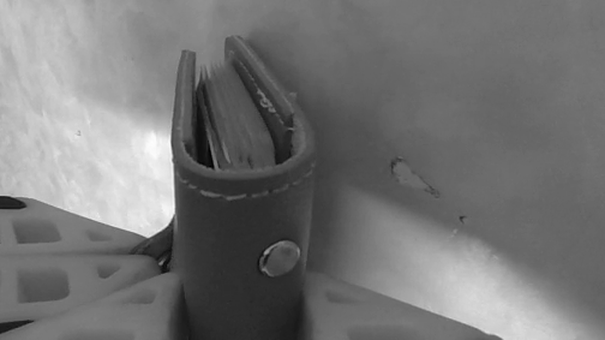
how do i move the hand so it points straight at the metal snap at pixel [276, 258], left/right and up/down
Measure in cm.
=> 0.5 to the right; 1.9 up
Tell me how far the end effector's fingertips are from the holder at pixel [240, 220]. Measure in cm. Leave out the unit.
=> 2.9
